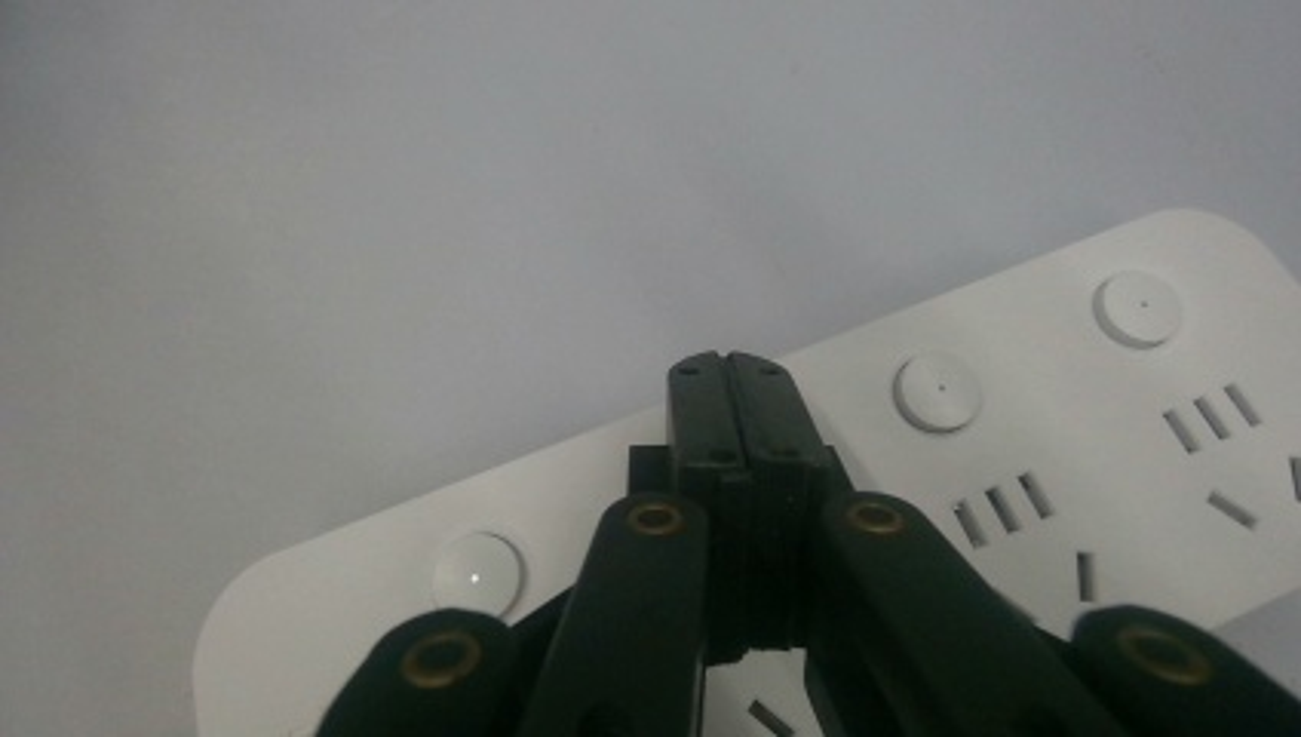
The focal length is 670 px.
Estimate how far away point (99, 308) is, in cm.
15.6
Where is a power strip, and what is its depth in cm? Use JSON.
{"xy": [1069, 403], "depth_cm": 11.3}
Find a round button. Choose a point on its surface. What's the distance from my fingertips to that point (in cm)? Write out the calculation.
Where the fingertips would meet: at (701, 419), depth ≈ 11.2 cm
Round button: at (937, 388), depth ≈ 11.3 cm
Ahead = object depth - fingertip depth = 11.3 - 11.2 = 0.1 cm
Right of the fingertips ≈ 4.0 cm
Down from the fingertips ≈ -0.5 cm
Total distance = √(ahead² + right² + down²) = √(0.1² + 4.0² + (-0.5)²) = 4.0 cm
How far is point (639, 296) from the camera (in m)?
0.16
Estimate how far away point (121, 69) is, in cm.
18.1
